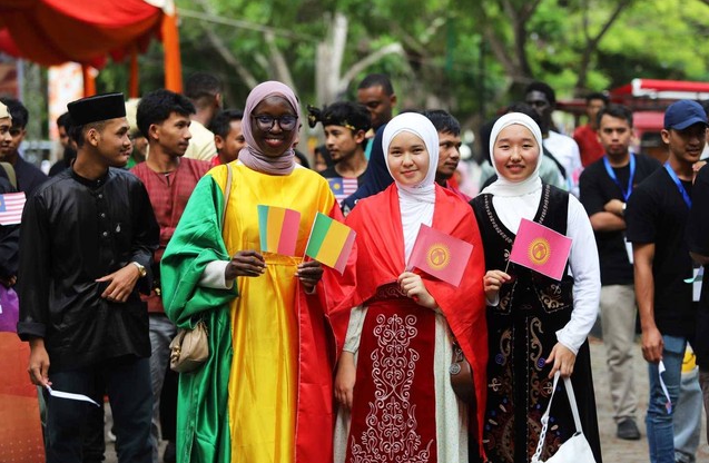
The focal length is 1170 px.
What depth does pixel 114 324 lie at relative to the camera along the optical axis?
18.0 feet

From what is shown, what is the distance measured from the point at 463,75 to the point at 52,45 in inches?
777

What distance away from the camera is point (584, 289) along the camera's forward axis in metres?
5.29

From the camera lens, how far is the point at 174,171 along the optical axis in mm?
6863

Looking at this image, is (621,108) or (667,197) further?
(621,108)

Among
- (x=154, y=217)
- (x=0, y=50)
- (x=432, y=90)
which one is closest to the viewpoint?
(x=154, y=217)

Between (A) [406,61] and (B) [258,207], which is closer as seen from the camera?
(B) [258,207]

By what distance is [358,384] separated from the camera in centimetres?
530

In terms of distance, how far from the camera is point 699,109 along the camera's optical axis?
20.4ft

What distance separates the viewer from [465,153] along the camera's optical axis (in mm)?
33720

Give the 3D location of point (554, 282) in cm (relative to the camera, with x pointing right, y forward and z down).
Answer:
(91, 531, 23)

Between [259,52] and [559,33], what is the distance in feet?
24.5

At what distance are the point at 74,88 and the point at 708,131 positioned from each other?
68.7ft

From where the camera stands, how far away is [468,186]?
72.5ft

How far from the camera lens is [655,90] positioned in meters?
13.0

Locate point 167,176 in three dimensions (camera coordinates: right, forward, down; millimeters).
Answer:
(-1097, 6835, -323)

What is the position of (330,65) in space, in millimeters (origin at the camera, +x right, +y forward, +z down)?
(-622, 29578, -4224)

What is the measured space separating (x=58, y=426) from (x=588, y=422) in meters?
2.46

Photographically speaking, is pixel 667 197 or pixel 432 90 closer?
pixel 667 197

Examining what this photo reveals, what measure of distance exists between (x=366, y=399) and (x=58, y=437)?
1477 mm

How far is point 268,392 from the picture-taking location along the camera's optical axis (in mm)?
5195

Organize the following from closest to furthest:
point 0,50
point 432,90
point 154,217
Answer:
point 154,217 < point 0,50 < point 432,90

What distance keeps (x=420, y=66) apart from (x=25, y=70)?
14.1 m
